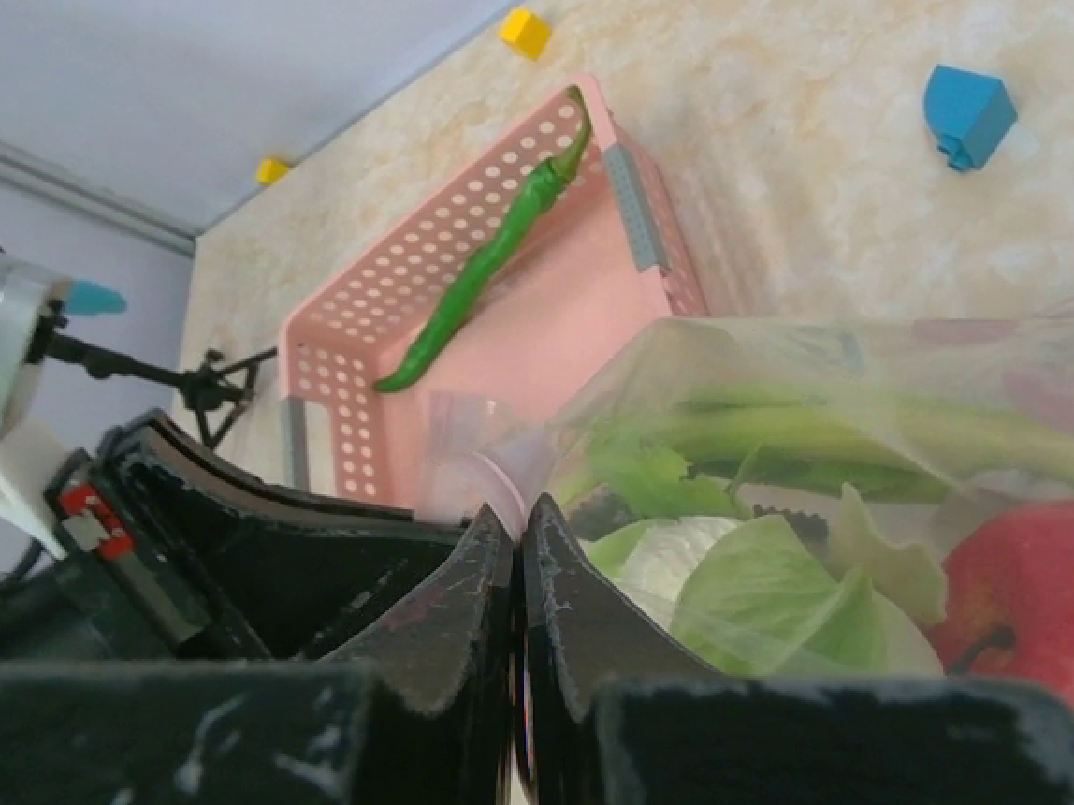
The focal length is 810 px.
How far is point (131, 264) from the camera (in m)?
0.950
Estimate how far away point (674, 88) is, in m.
0.511
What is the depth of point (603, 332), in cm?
49.5
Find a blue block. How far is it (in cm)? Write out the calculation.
Position in the image: (970, 111)
Edge pixels: (955, 168), (977, 74)
Size in pixels = √((977 - 955)² + (168 - 74)²) = 97 px
Real size ≈ 4.0 cm
Distance = focal length · real size / size in pixels = 810 · 4.0 / 97 = 33.4 cm
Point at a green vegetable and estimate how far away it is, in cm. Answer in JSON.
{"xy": [551, 176], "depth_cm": 47.2}
